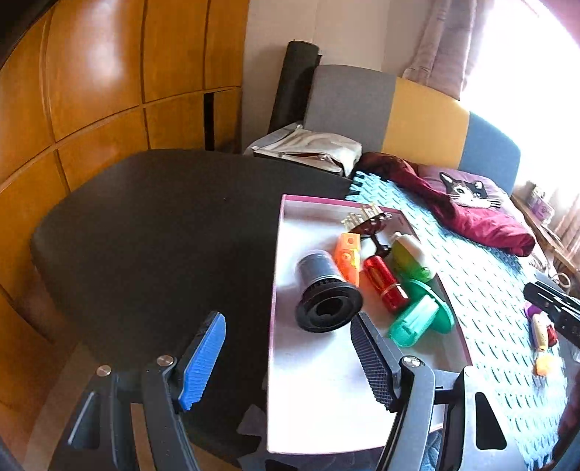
Of the dark counter @ <159, 233> and the pink-rimmed tray @ <318, 395>, the one farther from the camera is the dark counter.
Pixel <123, 186> sits 42.6 cm from the camera.
Comparing the orange block @ <347, 255> and the black cylinder @ <323, 292>, the more distant object is the orange block.
Checking the brown hair clip @ <369, 224> against the white-and-green box @ <410, 255>, the one with less depth is the white-and-green box.
Given the red tube @ <384, 283> and the green spool @ <421, 318>, the farther one from the lens is the red tube.
Measured from the camera, pixel <288, 352> is 17.2 cm away.
The Euclidean distance from the pink-rimmed tray @ <318, 395> to the orange block @ <347, 255> measures 13.6 cm.
